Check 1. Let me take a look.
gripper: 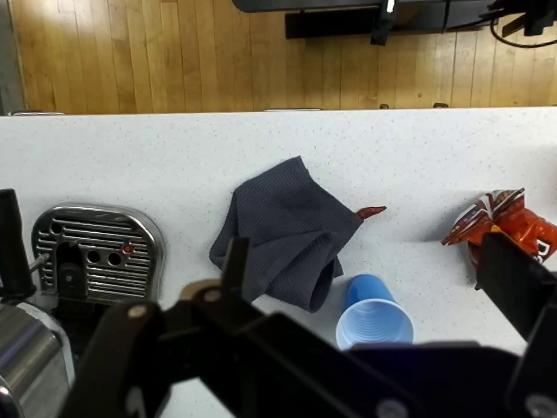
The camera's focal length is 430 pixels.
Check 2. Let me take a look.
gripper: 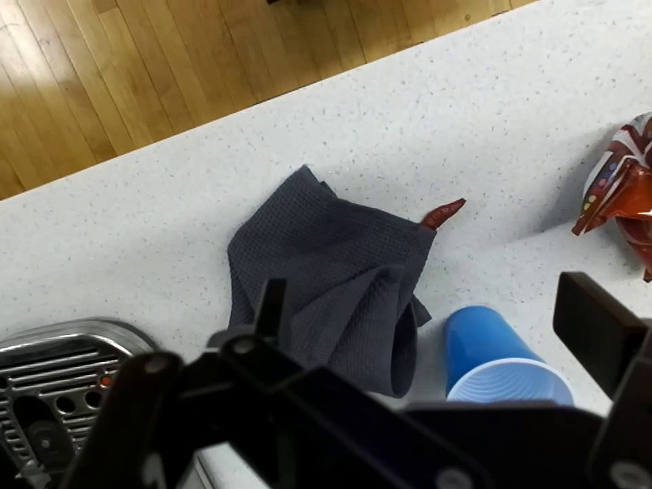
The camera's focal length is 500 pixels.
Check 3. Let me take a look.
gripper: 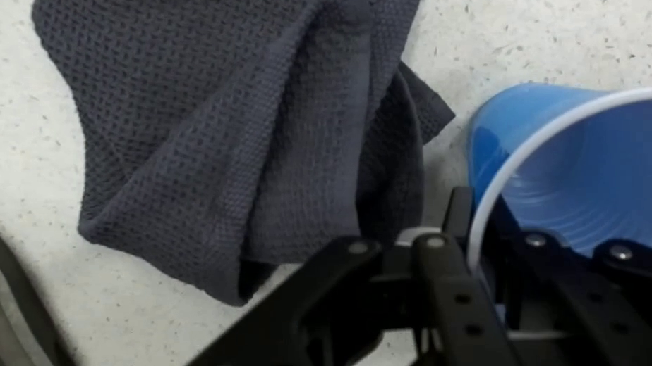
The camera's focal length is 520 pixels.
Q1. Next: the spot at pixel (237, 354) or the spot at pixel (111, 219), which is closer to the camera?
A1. spot at pixel (237, 354)

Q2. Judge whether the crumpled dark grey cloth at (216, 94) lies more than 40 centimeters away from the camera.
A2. no

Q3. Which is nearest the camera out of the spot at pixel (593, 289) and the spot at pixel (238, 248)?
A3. spot at pixel (593, 289)

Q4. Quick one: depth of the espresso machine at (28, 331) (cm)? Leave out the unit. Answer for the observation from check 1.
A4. 38.8

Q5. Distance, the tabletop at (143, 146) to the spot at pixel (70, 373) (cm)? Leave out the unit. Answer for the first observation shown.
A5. 30.2

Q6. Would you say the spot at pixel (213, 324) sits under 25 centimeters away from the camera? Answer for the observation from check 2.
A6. no

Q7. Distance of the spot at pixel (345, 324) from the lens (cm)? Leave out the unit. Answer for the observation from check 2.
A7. 41.0

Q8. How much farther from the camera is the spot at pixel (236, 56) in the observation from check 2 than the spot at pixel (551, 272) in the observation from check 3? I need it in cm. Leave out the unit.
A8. 110.4

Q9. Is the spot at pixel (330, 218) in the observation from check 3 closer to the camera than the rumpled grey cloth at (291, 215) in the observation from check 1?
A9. yes

